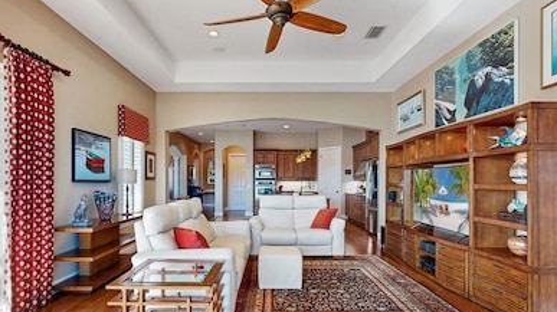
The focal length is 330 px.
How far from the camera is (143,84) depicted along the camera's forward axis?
5567mm

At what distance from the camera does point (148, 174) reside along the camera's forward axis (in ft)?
18.9

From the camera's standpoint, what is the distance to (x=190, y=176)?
1190cm

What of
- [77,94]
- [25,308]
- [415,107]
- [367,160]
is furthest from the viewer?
[367,160]

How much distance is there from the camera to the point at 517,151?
2.77m

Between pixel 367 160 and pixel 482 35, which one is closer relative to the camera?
pixel 482 35

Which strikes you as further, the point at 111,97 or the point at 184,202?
the point at 111,97

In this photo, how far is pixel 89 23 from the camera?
11.6 ft

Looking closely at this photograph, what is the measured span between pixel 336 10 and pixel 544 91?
225cm

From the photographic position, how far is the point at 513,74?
3385mm

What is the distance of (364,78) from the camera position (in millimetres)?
5686

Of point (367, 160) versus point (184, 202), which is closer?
point (184, 202)

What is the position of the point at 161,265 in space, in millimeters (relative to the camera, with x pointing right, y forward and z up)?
(-909, 2429, -854)

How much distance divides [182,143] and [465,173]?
28.2 feet

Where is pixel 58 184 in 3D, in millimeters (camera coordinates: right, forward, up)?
(-2351, 3343, -317)

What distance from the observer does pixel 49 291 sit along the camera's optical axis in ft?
9.73

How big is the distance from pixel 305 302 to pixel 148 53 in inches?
145

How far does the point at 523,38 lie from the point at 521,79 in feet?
1.26

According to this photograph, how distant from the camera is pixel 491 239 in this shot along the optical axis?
3.19 metres

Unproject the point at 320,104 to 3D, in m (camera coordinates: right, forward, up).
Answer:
(0.75, 6.20, 0.93)

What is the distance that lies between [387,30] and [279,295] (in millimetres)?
3697

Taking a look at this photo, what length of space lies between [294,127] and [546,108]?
7.00 metres

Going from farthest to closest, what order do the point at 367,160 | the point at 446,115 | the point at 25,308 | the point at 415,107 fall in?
the point at 367,160 → the point at 415,107 → the point at 446,115 → the point at 25,308
